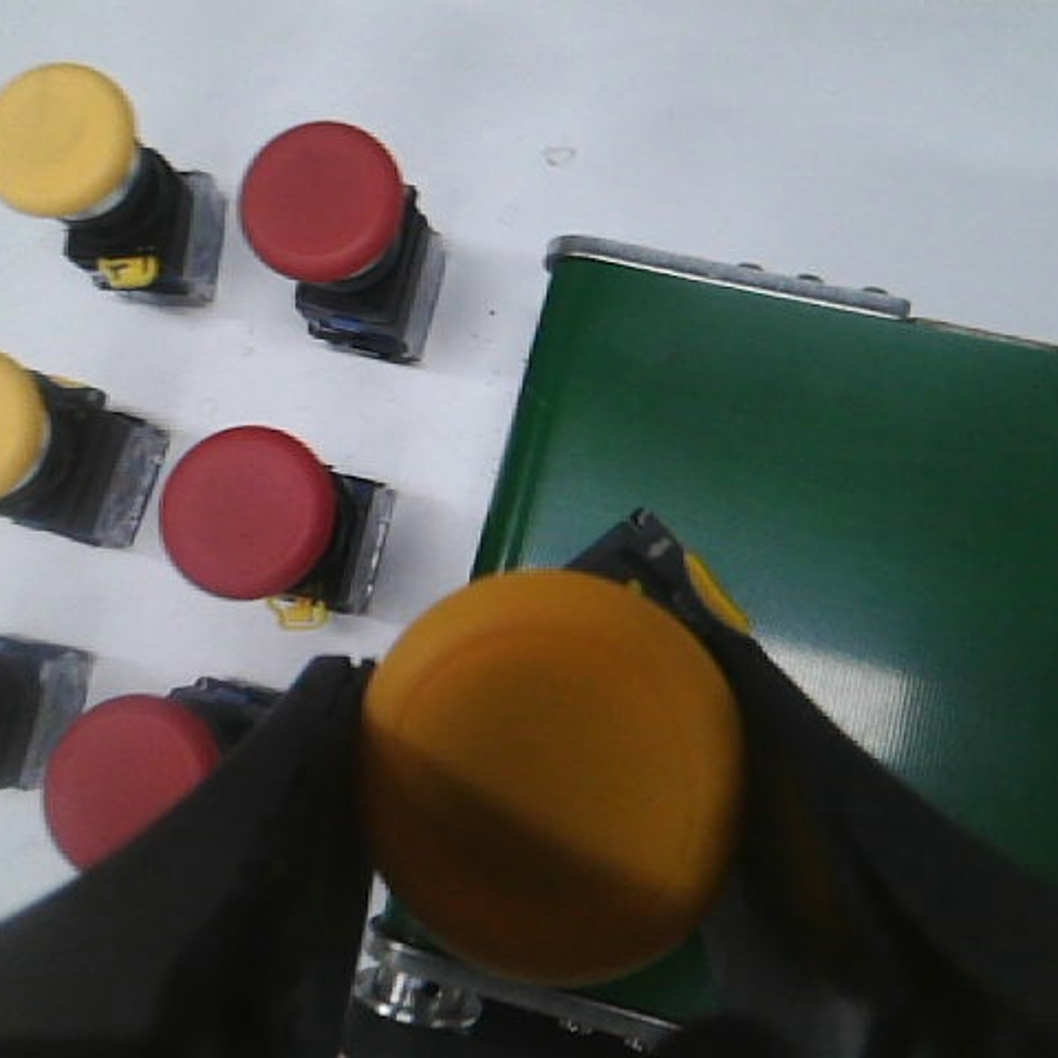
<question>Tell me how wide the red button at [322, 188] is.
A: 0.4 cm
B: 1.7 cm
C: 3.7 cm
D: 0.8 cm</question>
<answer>C</answer>
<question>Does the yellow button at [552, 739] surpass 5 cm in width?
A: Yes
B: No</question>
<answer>B</answer>
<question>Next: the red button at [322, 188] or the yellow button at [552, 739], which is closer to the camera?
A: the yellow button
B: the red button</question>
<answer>A</answer>
